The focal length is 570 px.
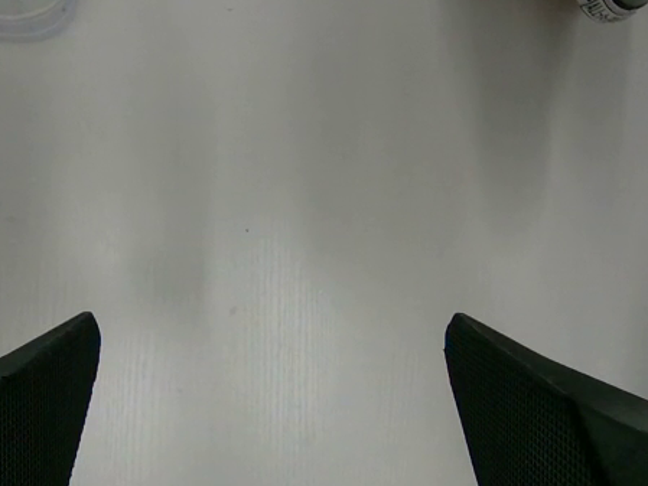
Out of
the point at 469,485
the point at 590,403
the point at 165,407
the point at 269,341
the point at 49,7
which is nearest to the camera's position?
the point at 590,403

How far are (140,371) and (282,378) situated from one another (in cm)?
9.2

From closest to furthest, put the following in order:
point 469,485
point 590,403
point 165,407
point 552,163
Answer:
1. point 590,403
2. point 165,407
3. point 469,485
4. point 552,163

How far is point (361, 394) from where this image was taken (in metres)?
0.395

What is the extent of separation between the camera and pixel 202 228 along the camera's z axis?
1.139 feet

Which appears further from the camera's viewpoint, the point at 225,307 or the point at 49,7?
the point at 225,307

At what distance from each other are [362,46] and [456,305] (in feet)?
0.648

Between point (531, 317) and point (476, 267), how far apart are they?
6.8cm

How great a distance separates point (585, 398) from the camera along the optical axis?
0.092 metres

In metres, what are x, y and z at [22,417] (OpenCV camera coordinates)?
(-0.056, 0.032, 0.100)

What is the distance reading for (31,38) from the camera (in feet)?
1.000

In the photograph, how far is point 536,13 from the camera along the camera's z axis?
460 mm

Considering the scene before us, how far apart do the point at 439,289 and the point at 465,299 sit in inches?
0.99

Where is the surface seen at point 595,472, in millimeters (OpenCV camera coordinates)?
(39, 33, 82)

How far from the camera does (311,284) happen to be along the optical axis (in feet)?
1.240

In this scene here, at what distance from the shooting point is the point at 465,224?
0.431 metres

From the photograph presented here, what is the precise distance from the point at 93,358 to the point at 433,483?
34.7 centimetres

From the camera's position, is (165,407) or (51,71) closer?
(51,71)

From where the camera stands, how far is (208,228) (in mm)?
349

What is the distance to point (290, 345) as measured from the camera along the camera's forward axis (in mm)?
372

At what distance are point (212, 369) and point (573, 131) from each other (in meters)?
0.345

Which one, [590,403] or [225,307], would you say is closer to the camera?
[590,403]

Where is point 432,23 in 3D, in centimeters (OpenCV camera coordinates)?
(7.7, -15.8, 41.8)
